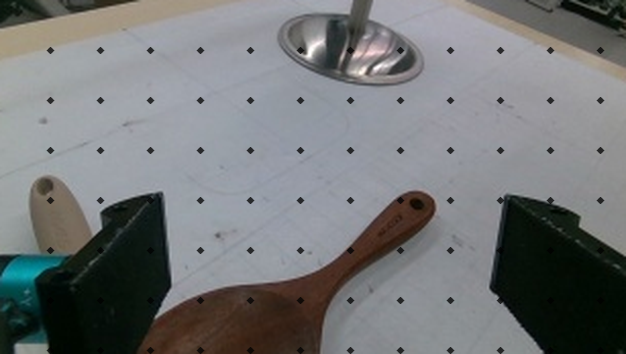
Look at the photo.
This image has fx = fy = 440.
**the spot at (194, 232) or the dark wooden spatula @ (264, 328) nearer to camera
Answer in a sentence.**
That's the dark wooden spatula @ (264, 328).

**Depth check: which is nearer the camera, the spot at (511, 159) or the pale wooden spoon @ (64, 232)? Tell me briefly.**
The pale wooden spoon @ (64, 232), by the look of it.

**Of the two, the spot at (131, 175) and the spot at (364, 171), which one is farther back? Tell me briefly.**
The spot at (364, 171).

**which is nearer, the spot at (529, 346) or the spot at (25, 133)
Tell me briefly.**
Closer: the spot at (529, 346)

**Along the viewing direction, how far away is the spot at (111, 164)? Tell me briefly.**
27.2 cm, roughly.

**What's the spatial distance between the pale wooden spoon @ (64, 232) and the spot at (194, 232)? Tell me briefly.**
6.9 cm

